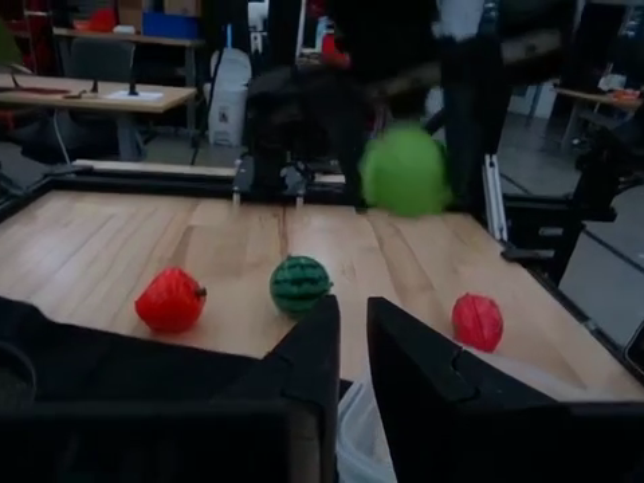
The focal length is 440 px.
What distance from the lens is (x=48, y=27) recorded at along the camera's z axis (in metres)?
3.433

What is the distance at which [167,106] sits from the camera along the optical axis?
86.85 inches

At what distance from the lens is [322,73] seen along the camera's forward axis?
0.866 ft

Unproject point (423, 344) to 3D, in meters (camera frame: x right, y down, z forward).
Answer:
(0.018, 0.018, 0.078)

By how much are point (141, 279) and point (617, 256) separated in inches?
121.86

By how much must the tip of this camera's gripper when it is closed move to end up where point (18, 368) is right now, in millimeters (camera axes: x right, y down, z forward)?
(-173, 48, 120)

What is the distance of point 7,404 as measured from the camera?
0.216 meters

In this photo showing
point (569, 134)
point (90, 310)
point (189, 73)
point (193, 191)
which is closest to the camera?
point (90, 310)

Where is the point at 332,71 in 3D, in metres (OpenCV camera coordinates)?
(0.006, -0.103, 0.264)

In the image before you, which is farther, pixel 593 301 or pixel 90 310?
pixel 593 301

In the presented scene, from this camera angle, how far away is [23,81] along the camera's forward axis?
244.8 cm

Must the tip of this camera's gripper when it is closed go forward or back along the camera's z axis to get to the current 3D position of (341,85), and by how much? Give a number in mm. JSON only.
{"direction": "forward", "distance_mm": 152}

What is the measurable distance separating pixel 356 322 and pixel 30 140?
2982mm

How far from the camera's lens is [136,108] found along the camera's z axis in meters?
2.118

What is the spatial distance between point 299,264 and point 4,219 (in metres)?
0.459

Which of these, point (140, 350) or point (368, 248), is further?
point (368, 248)

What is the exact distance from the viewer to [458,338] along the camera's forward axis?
0.430 meters

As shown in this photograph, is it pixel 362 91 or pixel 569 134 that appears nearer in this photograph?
pixel 362 91

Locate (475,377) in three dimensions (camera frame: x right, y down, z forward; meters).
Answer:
(0.023, 0.021, 0.066)

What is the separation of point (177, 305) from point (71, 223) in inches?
12.91

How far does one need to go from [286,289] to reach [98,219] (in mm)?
370

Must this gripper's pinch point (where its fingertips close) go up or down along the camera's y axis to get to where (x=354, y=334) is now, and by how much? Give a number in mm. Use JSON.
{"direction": "down", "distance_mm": 74}

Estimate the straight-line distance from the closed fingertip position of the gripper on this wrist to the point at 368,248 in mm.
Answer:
525

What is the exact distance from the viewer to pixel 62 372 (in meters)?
0.339

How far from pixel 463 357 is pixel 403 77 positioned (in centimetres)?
21.5

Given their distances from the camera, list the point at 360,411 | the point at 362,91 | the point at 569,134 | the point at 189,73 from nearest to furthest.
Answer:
1. the point at 360,411
2. the point at 362,91
3. the point at 189,73
4. the point at 569,134

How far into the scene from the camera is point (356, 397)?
0.789ft
